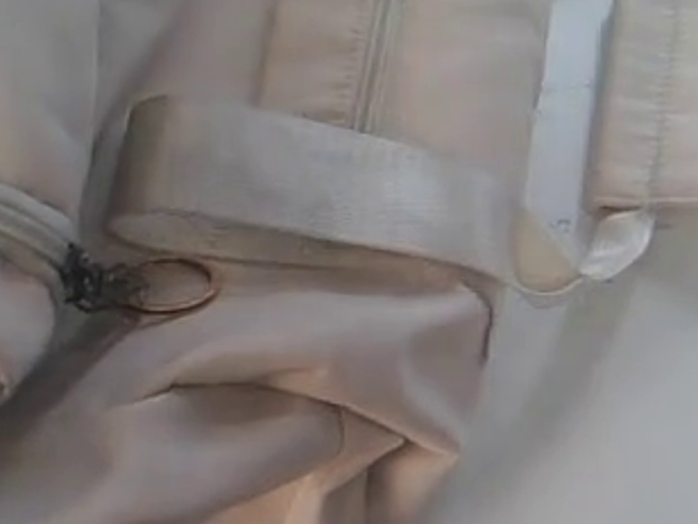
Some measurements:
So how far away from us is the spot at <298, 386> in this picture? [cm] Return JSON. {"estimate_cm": 25.6}
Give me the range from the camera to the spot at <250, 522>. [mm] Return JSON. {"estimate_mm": 300}
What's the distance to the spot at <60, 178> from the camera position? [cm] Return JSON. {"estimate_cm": 23.3}
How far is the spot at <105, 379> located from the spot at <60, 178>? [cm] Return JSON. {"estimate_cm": 4.9}
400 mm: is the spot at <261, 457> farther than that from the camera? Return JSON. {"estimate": false}
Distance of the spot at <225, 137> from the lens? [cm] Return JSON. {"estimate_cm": 25.0}
